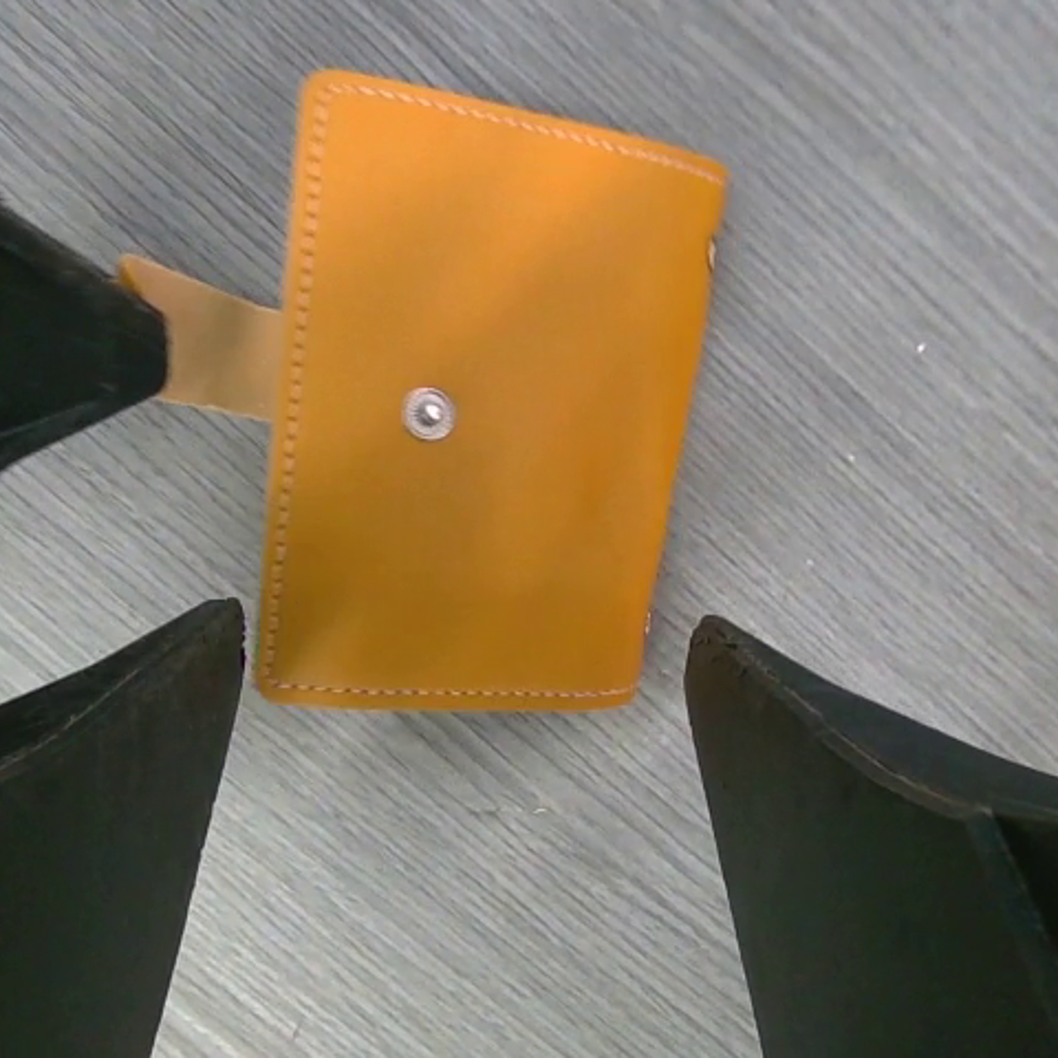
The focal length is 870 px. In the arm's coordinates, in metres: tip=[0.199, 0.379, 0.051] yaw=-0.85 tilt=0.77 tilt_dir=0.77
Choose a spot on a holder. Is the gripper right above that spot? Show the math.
Holder: at (483, 406)
Where the gripper would land: (459, 628)
Gap right in the image ~ 0.004 m
Gap up in the image ~ 0.039 m
Image right, in the arm's axes = (cos(yaw), sin(yaw)) = (cos(-0.85), sin(-0.85)) = (0.660, -0.751)
Image up, in the arm's axes = (-sin(yaw), cos(yaw)) = (0.751, 0.660)
Move = gap right * image right + gap up * image up = 0.004 * (0.660, -0.751) + 0.039 * (0.751, 0.660) = (0.032, 0.023) m
Target = tip + move = (0.199, 0.379) + (0.032, 0.023) = (0.231, 0.402) m
Distance to move = sqrt(0.032**2 + 0.023**2) = 0.039 m
Lined up (within 0.02 m)? 0.039 >= 0.02, so no
